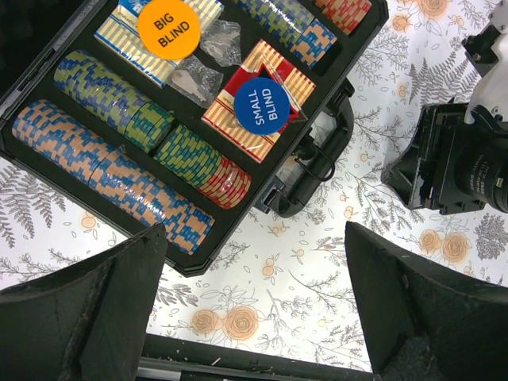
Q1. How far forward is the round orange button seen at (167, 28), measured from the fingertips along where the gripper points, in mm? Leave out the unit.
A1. 176

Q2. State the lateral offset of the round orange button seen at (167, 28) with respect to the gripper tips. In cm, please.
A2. 6.9 to the left

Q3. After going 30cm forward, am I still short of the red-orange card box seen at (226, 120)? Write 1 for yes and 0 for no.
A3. 0

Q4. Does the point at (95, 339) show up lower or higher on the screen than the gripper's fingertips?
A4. lower

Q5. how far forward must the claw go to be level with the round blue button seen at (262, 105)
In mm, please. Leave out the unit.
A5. 144

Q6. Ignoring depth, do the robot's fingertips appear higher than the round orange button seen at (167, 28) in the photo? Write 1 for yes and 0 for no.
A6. 0

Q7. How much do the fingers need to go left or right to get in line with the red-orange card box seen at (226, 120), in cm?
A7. 2.5 to the left

